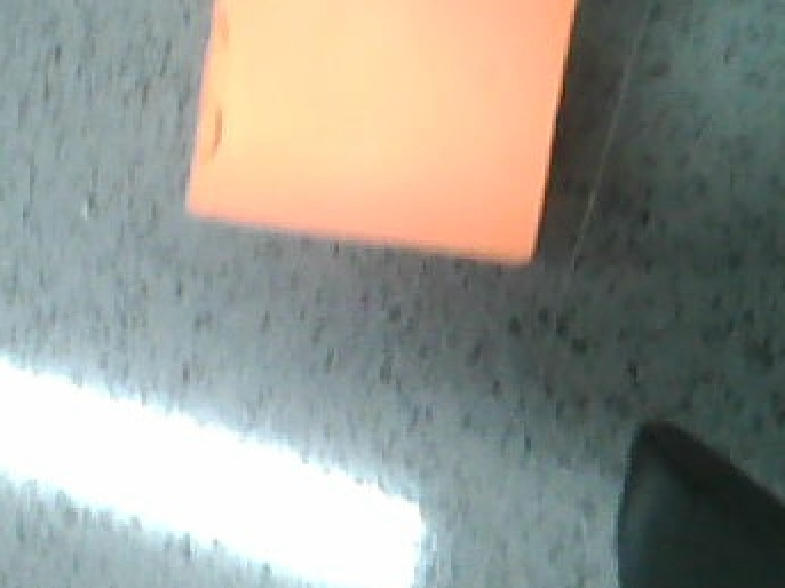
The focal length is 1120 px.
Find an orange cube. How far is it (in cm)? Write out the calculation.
Position in the image: (390, 33)
Edge pixels: (208, 42), (559, 93)
Size in the image = √((559 − 208)² + (93 − 42)²) = 355 px
Real size ≈ 6.1 cm
Depth = focal length × real size ÷ size in the image = 1120 × 6.1 ÷ 355 = 19.2 cm
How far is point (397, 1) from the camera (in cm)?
19.4
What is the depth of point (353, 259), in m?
0.25
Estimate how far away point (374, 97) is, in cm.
19.3
